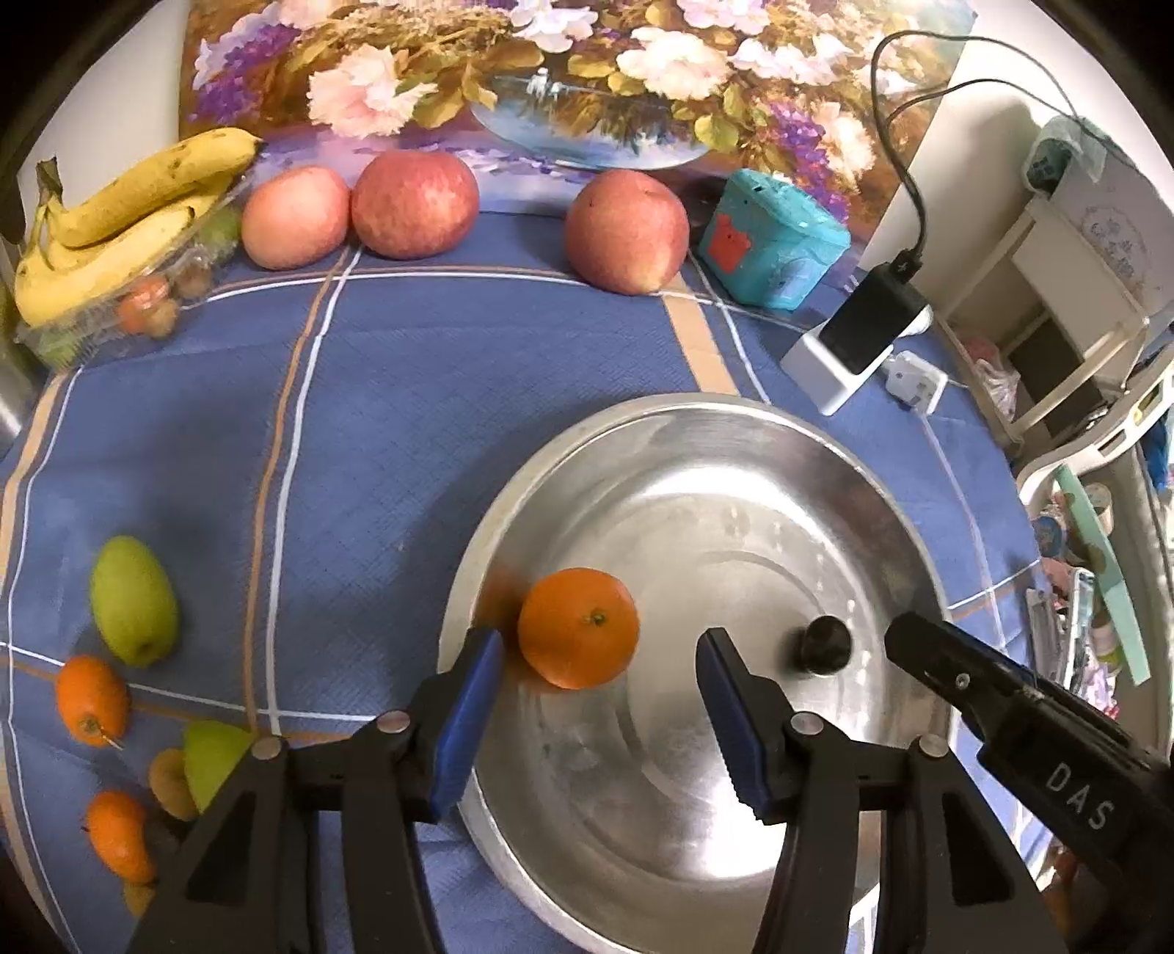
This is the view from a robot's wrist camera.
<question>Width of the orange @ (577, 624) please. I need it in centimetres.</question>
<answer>3.8 centimetres</answer>
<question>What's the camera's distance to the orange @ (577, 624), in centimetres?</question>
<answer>12.9 centimetres</answer>
